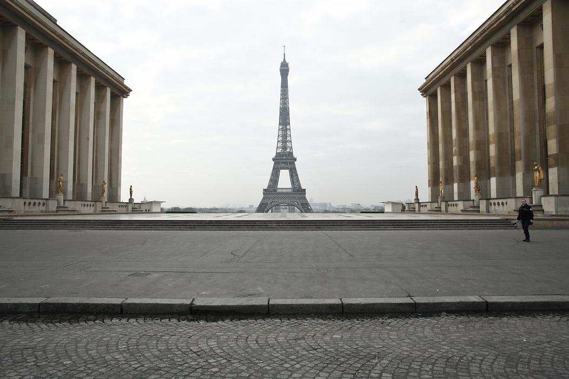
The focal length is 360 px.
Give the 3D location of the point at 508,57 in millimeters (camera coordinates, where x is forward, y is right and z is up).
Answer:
(31797, 19497, 11505)

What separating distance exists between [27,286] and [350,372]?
5683 mm

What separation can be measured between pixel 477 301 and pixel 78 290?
613 centimetres

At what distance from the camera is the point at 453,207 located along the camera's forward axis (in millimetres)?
34062

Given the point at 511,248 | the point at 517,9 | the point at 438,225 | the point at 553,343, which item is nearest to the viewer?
the point at 553,343

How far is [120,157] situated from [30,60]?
16.8m

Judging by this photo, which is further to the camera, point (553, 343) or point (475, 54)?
point (475, 54)

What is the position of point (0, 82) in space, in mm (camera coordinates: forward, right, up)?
(28656, -22331, 8371)

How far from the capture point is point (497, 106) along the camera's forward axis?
3188cm

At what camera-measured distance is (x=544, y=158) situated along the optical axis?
28.0 metres

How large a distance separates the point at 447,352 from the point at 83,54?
4323 centimetres

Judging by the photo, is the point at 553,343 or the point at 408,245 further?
the point at 408,245

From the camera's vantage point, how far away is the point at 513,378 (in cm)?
312

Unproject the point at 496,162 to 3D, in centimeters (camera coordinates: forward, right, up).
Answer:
(3147, 1827, 233)

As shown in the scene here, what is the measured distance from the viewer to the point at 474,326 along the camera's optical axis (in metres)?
4.57

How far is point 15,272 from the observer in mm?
7262

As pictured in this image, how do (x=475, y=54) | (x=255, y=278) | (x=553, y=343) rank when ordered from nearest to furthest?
(x=553, y=343) → (x=255, y=278) → (x=475, y=54)

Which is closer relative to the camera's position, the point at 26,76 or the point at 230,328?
the point at 230,328

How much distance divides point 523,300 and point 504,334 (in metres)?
1.41

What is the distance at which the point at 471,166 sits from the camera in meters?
35.3

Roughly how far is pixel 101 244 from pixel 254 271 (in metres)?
7.02

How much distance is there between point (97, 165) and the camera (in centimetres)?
4303

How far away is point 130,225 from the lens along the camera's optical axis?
19172mm
